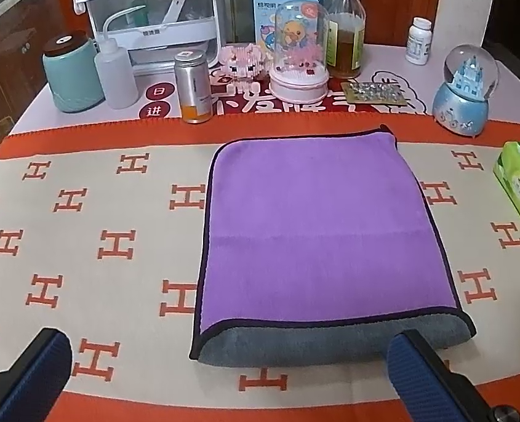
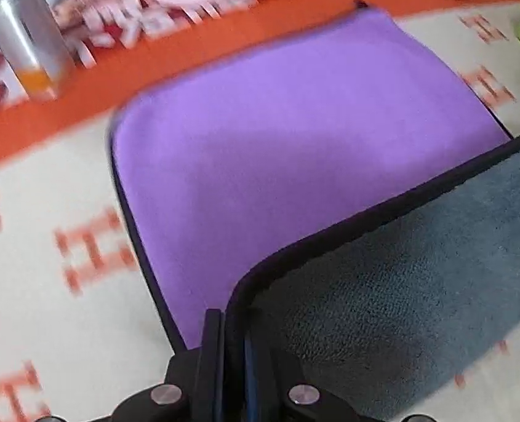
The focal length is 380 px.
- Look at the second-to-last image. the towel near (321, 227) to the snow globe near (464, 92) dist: 14.1 inches.
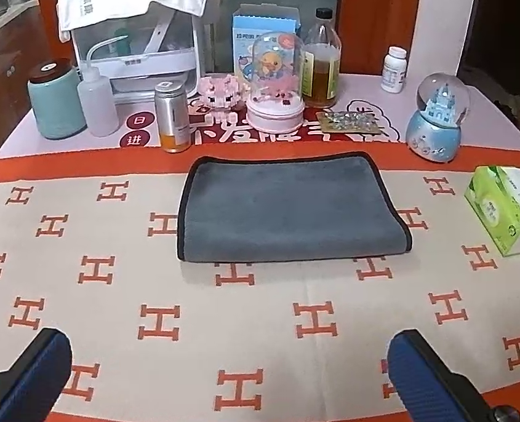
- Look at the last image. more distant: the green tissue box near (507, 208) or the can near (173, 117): The can.
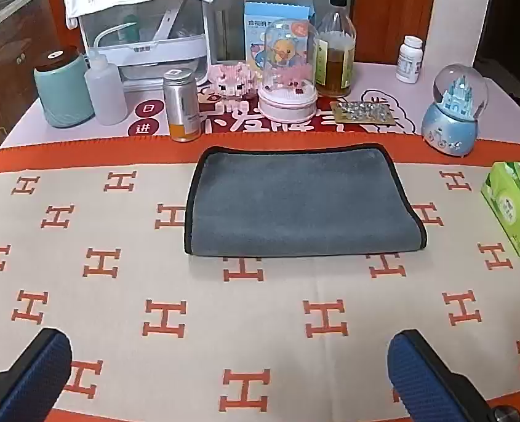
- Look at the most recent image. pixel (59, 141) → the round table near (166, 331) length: 17.2 inches.
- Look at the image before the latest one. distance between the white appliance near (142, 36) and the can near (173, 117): 8.6 inches.
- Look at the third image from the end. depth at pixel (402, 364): 6.0 inches.
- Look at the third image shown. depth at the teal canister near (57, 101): 23.7 inches.
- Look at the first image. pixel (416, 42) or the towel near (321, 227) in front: The towel near (321, 227).
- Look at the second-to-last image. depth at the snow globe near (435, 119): 23.3 inches.
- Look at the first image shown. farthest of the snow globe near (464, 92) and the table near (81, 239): The snow globe.
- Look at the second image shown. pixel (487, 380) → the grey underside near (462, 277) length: 3.4 inches.
